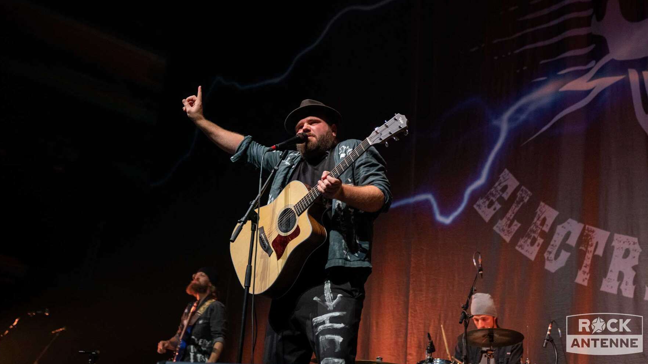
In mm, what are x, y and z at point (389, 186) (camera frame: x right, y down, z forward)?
(289, 19, 2584)

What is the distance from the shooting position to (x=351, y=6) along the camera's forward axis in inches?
257

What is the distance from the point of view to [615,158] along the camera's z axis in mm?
4382

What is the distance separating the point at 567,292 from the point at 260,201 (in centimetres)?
253

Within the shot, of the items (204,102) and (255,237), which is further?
(204,102)

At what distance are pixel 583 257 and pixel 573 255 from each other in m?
0.07

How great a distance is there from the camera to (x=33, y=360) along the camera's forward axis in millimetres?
6734

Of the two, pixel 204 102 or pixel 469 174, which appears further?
pixel 204 102

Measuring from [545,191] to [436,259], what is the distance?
1.05 m

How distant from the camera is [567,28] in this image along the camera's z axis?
484 centimetres

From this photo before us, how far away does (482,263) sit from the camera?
4737 millimetres

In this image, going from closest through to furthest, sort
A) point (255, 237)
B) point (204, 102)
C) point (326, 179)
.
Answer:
point (326, 179) → point (255, 237) → point (204, 102)

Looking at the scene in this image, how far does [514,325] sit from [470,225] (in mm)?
879

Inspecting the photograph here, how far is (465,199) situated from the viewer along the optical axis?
4986 mm

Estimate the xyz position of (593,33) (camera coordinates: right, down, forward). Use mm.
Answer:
(2153, -1189, 4698)

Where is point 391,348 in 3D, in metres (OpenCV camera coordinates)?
(0.58, 1.43, 5.03)

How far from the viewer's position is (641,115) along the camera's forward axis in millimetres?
4312

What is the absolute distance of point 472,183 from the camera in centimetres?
498

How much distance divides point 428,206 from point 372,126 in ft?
3.55

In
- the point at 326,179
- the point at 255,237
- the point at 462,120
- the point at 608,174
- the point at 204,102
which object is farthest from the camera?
the point at 204,102

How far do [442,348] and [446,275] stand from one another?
0.59m

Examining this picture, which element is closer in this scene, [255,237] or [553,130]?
[255,237]

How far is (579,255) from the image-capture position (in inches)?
169
